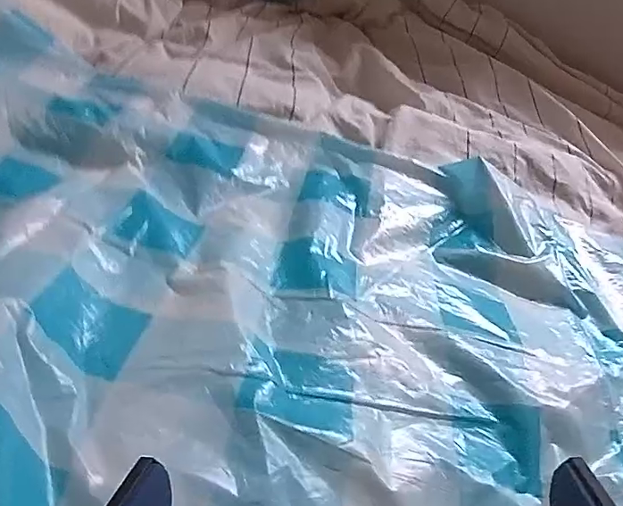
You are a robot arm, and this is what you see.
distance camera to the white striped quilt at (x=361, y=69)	71 cm
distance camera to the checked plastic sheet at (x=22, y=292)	24 cm
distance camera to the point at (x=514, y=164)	55 cm
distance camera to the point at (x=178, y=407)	23 cm
